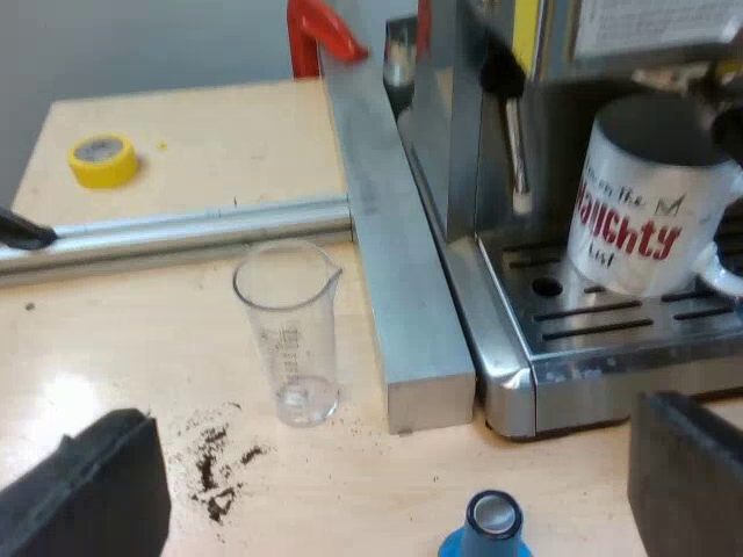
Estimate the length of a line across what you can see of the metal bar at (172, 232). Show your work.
True size ~ 3.5 cm
Opposite edges: (170, 216), (176, 261)
Apparent size = sqrt((176 - 170)**2 + (261 - 216)**2) = 45 px
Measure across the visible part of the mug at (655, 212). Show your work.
True size ~ 11.5 cm
Opposite edges: (655, 95), (655, 295)
Apparent size = 295 - 95 = 200 px
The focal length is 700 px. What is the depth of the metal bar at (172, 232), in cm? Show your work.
Distance from the camera = focal length * true size / apparent size = 700 * 3.5 / 45 = 54.4 cm
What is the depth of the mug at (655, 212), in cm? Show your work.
Distance from the camera = focal length * true size / apparent size = 700 * 11.5 / 200 = 40.2 cm
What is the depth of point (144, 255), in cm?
55.2
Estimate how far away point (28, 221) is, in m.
0.540
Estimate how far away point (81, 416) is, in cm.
45.5
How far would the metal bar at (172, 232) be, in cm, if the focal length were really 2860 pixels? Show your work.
Distance from the camera = focal length * true size / apparent size = 2860 * 3.5 / 45 = 222.4 cm
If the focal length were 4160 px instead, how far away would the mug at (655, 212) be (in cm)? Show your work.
Distance from the camera = focal length * true size / apparent size = 4160 * 11.5 / 200 = 239.2 cm
